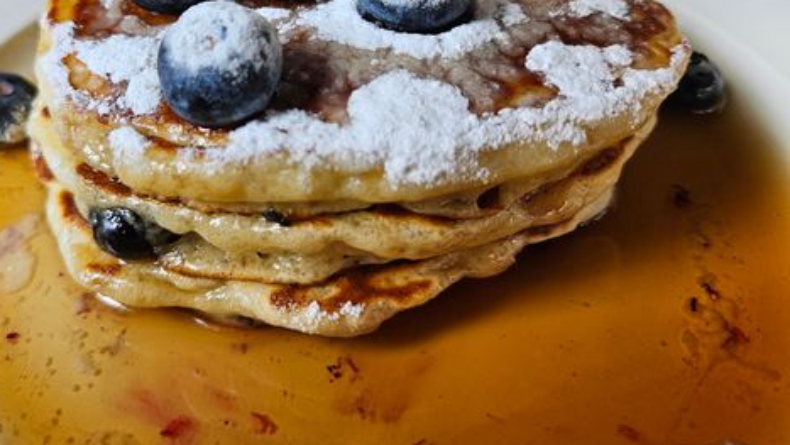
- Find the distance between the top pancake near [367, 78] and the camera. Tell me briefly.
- 0.217 m.
